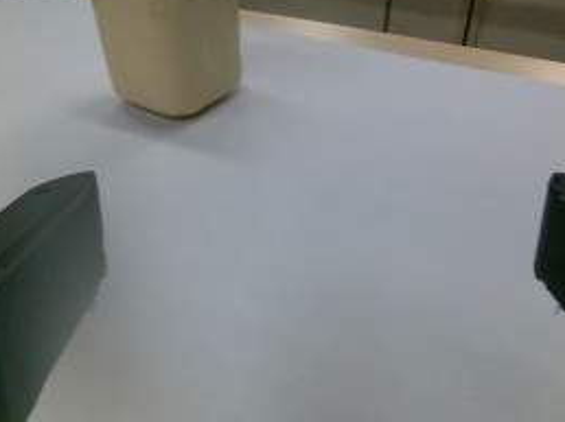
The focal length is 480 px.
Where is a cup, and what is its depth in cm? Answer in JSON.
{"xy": [167, 27], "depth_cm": 30.5}
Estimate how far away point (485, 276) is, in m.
0.23
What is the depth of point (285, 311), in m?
0.21
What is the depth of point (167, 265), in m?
0.24
